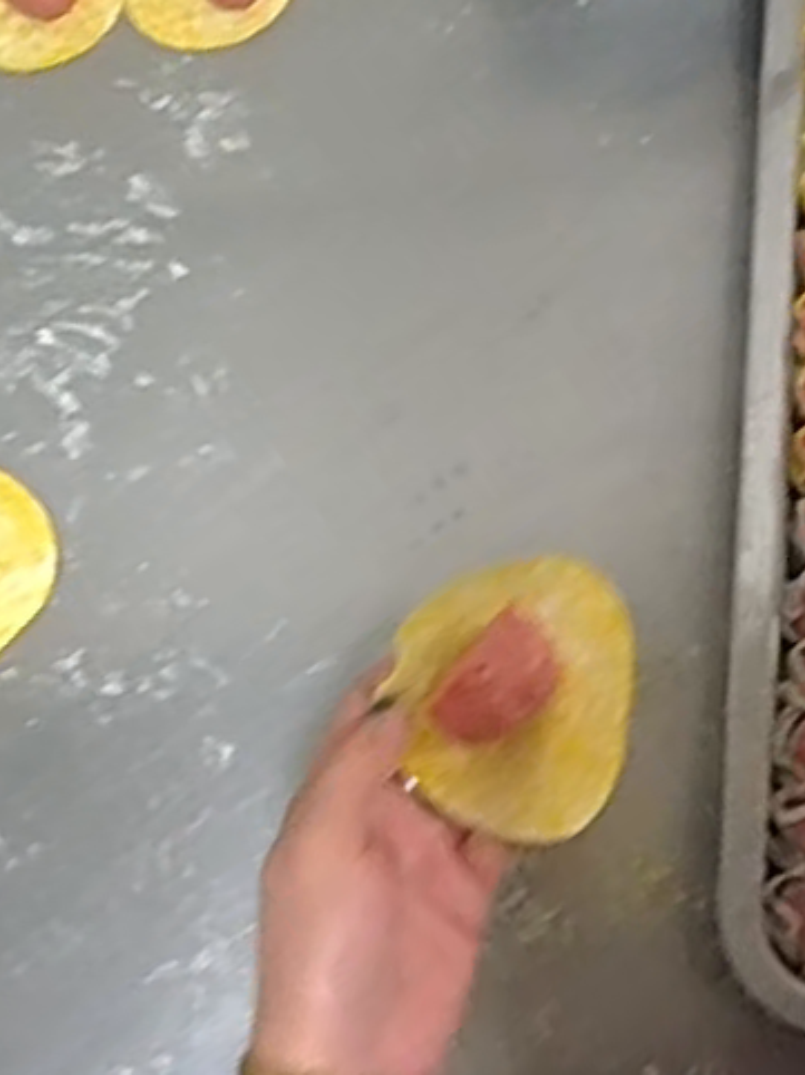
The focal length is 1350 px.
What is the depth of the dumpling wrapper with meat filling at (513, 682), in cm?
40.3
